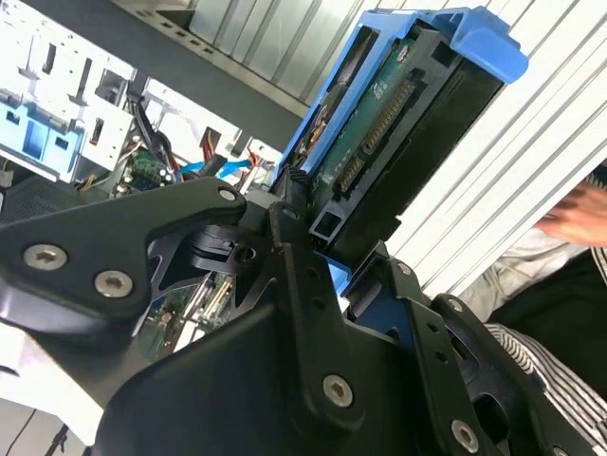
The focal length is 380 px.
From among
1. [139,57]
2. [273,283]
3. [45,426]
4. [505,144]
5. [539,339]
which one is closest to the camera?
[273,283]

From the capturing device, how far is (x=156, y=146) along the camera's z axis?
0.39 metres

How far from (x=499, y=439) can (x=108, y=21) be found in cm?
34.1

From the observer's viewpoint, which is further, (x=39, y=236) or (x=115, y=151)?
(x=115, y=151)

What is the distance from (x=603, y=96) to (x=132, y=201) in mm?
557

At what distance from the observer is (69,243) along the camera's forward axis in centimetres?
6.9

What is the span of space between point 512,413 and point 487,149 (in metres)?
0.47

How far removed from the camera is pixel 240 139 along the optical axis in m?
0.33

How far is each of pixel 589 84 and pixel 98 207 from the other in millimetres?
550

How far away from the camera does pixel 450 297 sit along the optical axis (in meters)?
0.12

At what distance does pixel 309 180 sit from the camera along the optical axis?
147 millimetres

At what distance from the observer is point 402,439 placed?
67 mm

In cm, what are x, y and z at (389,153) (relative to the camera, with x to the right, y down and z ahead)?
(2.6, -2.2, 11.4)

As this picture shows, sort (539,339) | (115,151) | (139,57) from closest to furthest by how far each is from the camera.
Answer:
(139,57) → (115,151) → (539,339)

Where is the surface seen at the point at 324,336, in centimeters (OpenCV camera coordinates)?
(0.4, 2.1, 7.3)

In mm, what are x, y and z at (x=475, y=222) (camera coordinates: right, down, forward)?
(252, -5, 543)

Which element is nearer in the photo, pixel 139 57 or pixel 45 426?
pixel 139 57

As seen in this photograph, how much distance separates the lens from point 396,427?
69 millimetres

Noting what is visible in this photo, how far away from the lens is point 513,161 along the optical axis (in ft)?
1.62

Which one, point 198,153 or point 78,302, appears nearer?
point 78,302

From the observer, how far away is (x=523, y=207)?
1.722 ft

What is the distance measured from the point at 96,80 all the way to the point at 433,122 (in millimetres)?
310
